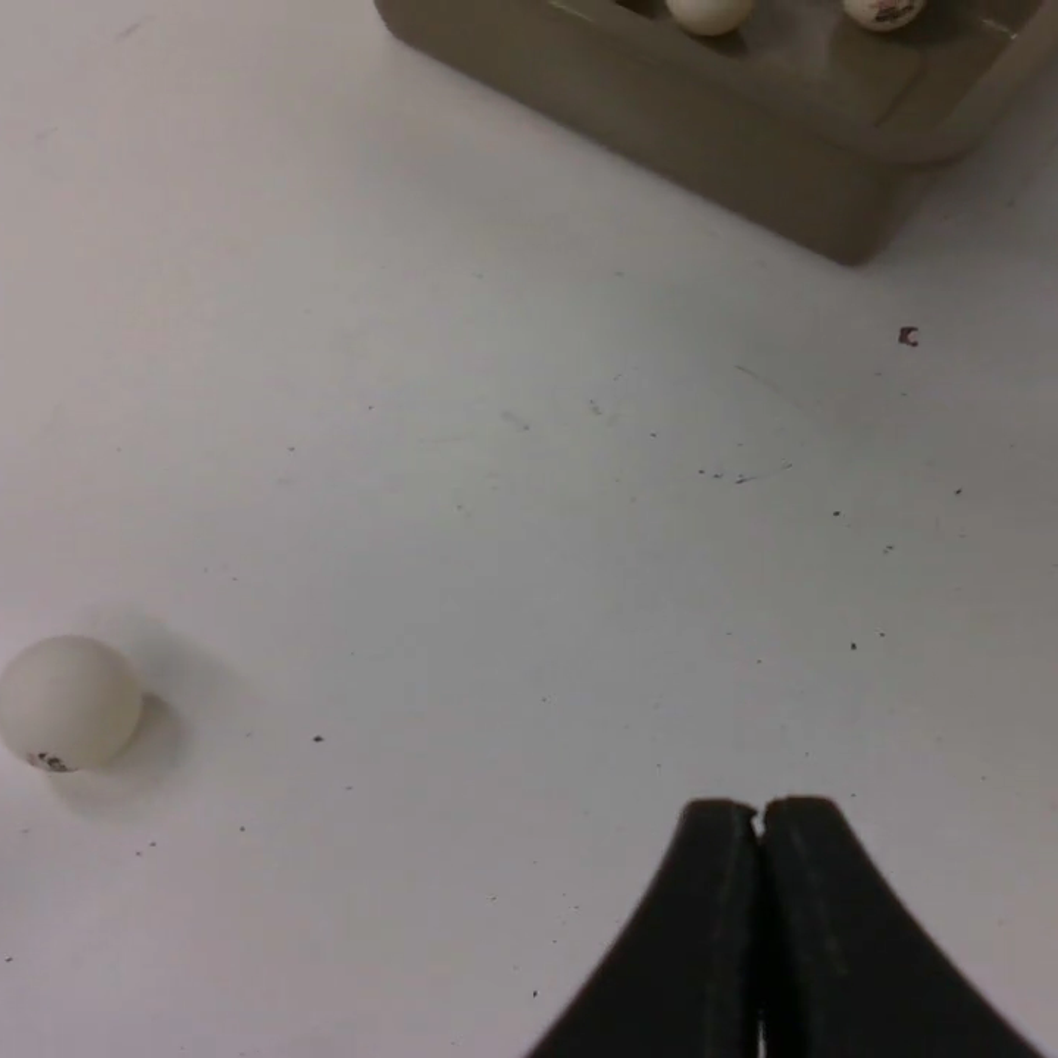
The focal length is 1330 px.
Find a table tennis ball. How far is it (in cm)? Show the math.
Position in the image: (69, 692)
Opposite edges: (67, 637), (67, 770)
Size in pixels = 770 - 637 = 133 px
Actual size ≈ 4.0 cm
Distance from the camera = focal length × actual size / size in pixels = 1330 × 4.0 / 133 = 40.0 cm
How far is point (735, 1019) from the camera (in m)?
0.082
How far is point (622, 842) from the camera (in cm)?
42.1
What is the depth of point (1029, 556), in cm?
48.1
